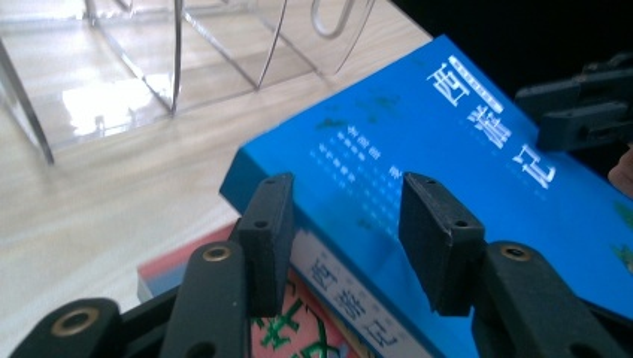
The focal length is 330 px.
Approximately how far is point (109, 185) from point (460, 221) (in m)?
0.192

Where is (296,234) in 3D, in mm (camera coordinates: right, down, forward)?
(-7, 19, 112)

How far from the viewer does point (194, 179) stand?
21.1 cm

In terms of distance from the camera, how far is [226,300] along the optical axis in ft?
0.180

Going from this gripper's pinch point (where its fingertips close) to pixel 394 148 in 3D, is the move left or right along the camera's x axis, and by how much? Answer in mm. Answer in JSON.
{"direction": "right", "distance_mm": 26}

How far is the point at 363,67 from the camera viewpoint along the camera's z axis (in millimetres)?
375

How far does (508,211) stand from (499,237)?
2.7 cm

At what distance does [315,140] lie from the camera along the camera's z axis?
12.4cm

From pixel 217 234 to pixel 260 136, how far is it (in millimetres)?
43

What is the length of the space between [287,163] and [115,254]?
0.405ft

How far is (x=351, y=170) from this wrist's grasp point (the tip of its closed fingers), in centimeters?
2.2

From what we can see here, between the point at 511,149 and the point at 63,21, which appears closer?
the point at 511,149

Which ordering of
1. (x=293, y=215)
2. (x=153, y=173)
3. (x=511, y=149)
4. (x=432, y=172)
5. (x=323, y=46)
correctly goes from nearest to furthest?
(x=293, y=215), (x=432, y=172), (x=511, y=149), (x=153, y=173), (x=323, y=46)

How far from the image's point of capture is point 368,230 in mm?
103

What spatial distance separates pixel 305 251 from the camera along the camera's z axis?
11.9cm

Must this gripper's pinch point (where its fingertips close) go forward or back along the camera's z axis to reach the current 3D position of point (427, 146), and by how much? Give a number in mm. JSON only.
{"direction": "forward", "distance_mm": 42}

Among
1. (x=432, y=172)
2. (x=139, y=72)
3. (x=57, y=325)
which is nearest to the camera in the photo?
(x=57, y=325)

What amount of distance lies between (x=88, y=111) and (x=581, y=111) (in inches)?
11.53

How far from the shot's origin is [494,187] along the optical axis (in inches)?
6.25

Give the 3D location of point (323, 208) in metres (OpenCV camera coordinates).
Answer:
(0.002, 0.009, 0.105)

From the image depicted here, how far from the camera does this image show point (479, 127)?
180 millimetres

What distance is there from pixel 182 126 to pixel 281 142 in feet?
0.490

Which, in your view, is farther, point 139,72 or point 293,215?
point 139,72

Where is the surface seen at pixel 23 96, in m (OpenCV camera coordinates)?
(-0.115, -0.033, 0.126)

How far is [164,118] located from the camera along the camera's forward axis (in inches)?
9.00

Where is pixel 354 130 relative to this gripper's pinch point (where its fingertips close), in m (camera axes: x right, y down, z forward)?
(0.007, -0.029, 0.030)

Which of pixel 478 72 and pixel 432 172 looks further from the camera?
pixel 478 72
